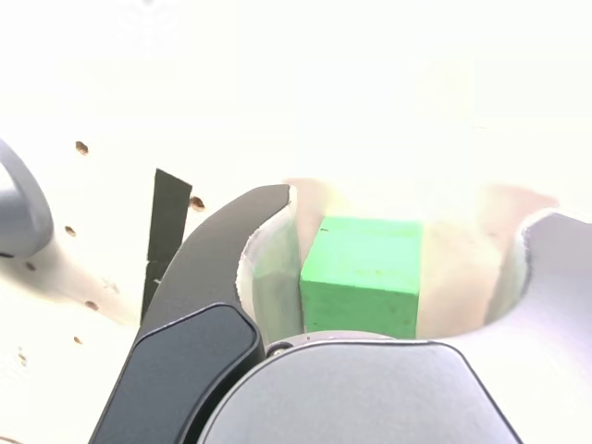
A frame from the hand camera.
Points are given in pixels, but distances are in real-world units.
<question>What distance separates pixel x=221, y=324 from pixel x=457, y=231?</question>
<answer>0.107 m</answer>
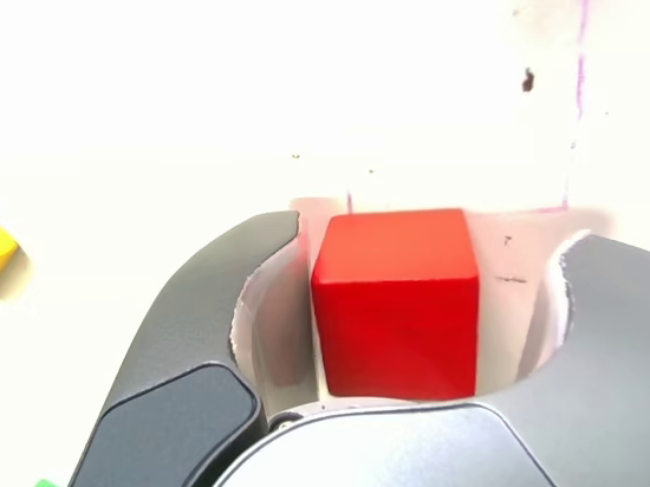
<question>What distance separates pixel x=155, y=75 from pixel x=229, y=358?</question>
<answer>0.101 m</answer>
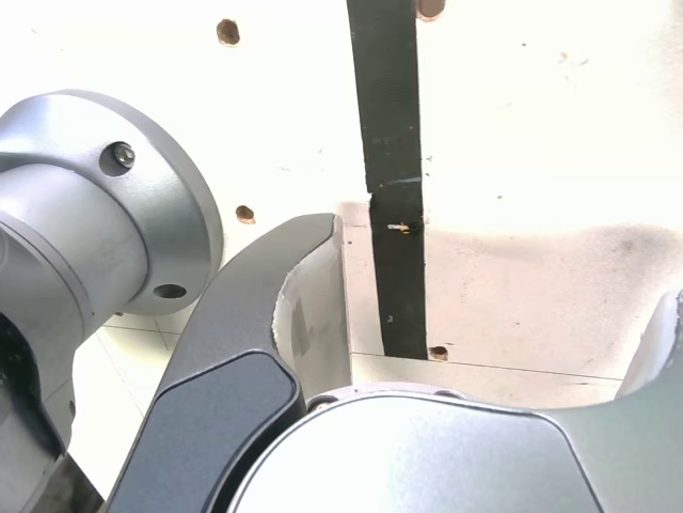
<question>What distance separates pixel x=598, y=34 from pixel x=412, y=99?</question>
<answer>0.052 m</answer>
